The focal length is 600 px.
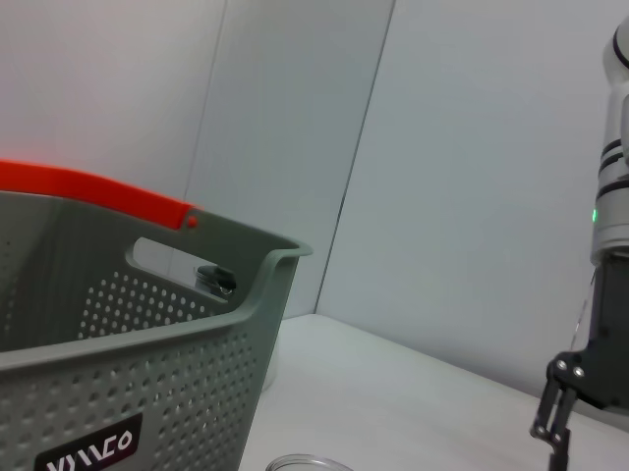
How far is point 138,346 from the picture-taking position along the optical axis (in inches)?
10.60

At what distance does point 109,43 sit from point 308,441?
1.312 feet

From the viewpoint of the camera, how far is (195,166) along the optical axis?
664 millimetres

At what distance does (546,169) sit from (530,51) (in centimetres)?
17.1

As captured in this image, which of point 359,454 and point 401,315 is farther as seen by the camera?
point 401,315

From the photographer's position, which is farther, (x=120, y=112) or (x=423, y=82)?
(x=423, y=82)

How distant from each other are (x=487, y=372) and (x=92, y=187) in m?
0.655

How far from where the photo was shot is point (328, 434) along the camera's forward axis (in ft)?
1.913

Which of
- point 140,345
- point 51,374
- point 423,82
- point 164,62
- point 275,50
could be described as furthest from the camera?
point 423,82

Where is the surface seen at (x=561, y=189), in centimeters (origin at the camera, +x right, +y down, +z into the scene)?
(35.9, -7.1, 85.7)

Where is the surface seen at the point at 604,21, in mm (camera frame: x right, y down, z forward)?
(405, -300, 825)

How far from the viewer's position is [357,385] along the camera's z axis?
73.2 cm

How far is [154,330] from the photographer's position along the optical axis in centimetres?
27.6

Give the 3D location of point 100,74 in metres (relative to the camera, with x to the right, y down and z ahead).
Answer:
(-0.181, -0.146, 0.529)

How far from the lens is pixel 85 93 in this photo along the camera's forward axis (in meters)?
0.520

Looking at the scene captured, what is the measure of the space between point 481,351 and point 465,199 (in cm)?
23.3

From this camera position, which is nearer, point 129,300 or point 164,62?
point 129,300

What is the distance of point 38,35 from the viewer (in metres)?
0.470

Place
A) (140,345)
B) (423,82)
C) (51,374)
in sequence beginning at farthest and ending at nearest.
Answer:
(423,82)
(140,345)
(51,374)

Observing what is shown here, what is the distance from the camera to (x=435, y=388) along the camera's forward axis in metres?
0.795

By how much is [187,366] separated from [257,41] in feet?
1.604

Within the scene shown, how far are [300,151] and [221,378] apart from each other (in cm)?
53.8

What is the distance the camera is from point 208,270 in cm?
61.1
